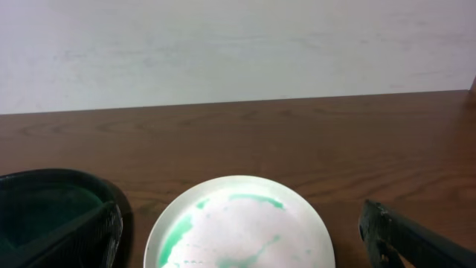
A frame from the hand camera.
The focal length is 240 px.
In the wrist camera frame, the gripper points at the top plate near (240, 222) by going down.
The fingertips would draw level with the top plate near (240, 222) after a forward move of 14 centimeters.
